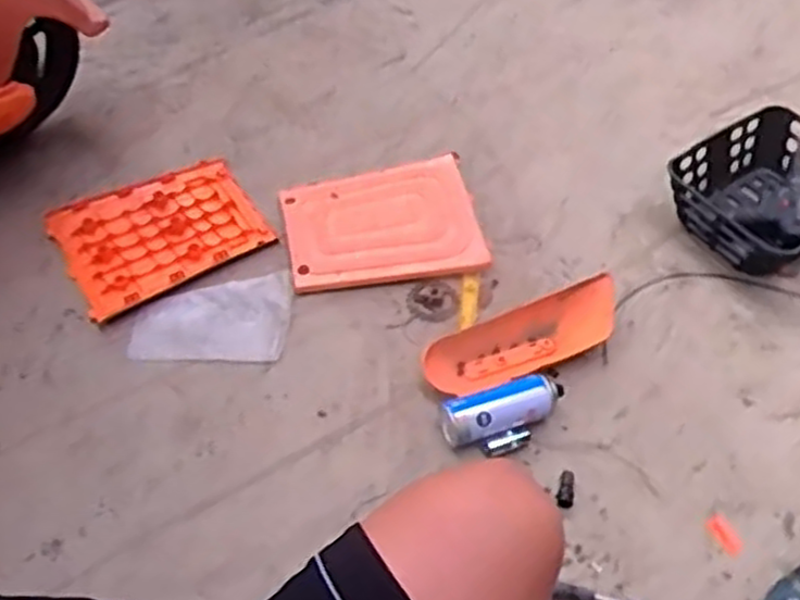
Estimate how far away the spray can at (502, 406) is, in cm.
116.6
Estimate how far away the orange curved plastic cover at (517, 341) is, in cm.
125.6
